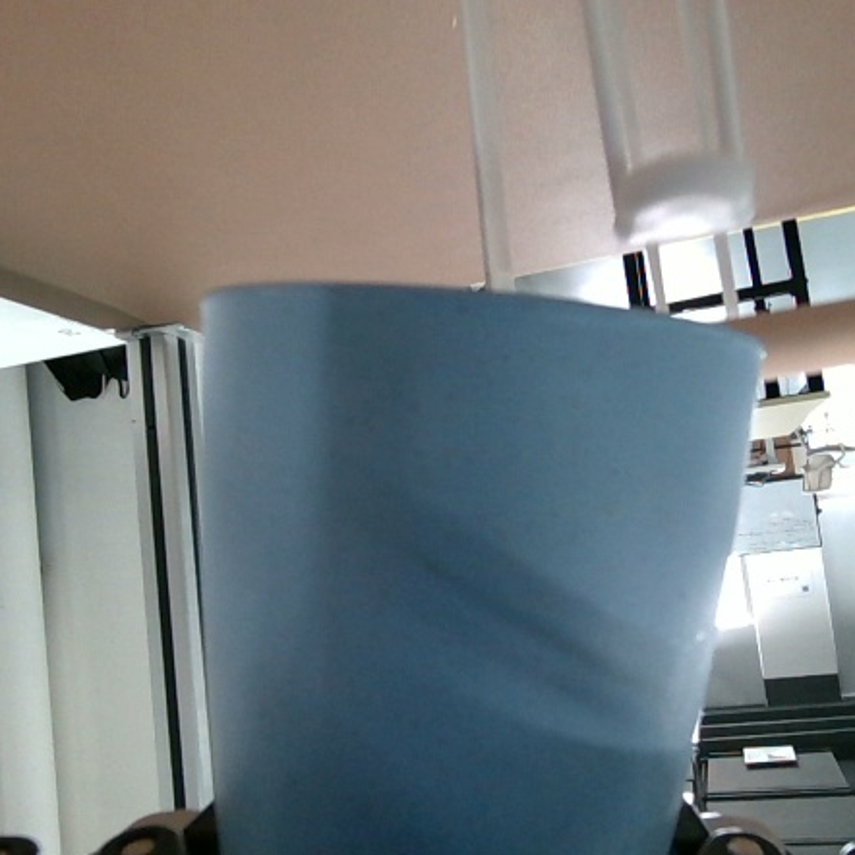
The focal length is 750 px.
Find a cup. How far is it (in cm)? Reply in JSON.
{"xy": [469, 602], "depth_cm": 10.0}
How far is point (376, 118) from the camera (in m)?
0.34
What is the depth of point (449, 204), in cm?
44.0
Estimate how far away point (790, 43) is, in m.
0.33
